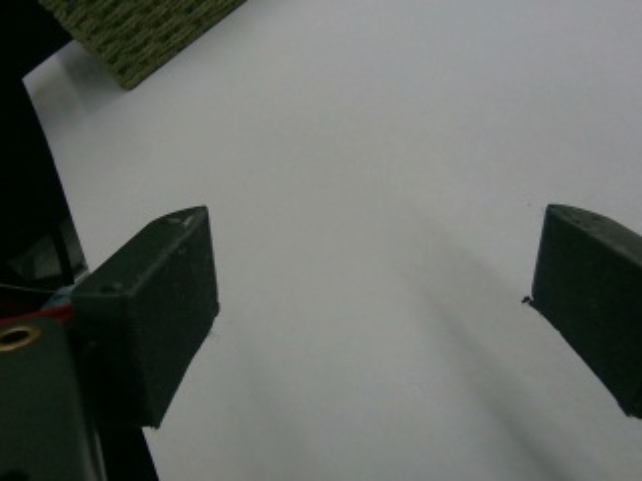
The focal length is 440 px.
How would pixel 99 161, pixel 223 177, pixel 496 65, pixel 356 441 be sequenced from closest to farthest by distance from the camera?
pixel 356 441
pixel 496 65
pixel 223 177
pixel 99 161

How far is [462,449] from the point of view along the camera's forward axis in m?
0.142

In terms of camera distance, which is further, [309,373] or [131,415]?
[309,373]

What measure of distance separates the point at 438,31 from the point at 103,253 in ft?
0.823

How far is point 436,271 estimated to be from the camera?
0.591ft

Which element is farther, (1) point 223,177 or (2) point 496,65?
(1) point 223,177

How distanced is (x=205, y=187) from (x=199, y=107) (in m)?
0.087

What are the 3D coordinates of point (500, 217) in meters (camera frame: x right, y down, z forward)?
(0.076, -0.010, 0.181)

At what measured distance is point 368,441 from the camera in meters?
0.156

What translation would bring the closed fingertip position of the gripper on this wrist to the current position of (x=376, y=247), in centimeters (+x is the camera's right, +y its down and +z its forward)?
(1.1, -0.3, 8.8)

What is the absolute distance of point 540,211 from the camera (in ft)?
0.575

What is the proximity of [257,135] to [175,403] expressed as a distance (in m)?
0.165

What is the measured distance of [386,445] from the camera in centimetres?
15.2

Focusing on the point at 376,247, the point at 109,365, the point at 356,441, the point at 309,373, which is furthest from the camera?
the point at 376,247

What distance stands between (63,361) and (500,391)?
0.133 meters

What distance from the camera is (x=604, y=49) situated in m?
0.205

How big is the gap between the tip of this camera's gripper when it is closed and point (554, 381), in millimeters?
80

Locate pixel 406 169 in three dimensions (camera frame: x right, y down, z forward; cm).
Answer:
(4.3, -3.6, 21.7)

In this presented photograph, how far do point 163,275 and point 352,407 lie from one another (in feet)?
0.362

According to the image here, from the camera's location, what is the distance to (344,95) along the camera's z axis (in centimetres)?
26.8

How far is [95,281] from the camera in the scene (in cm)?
7.2

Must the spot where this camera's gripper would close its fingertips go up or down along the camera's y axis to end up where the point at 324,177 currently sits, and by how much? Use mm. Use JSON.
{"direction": "up", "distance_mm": 41}

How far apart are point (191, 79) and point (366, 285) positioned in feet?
0.835

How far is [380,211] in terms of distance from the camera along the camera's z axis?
20.9cm

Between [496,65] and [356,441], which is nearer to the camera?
[356,441]

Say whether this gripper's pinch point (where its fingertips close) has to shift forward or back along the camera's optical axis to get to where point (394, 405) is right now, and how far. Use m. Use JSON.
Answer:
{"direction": "forward", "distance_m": 0.047}

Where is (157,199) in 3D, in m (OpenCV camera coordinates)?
(-0.105, -0.027, 0.288)
